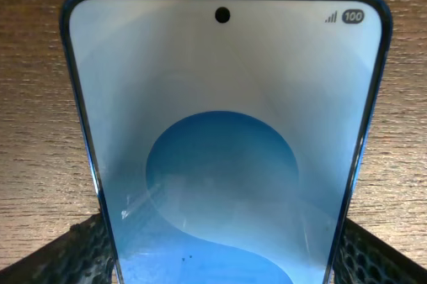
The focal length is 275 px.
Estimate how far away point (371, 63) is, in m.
0.07
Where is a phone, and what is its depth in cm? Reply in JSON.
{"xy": [223, 91], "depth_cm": 6.9}
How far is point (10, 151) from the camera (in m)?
0.09
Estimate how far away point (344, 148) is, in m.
0.07
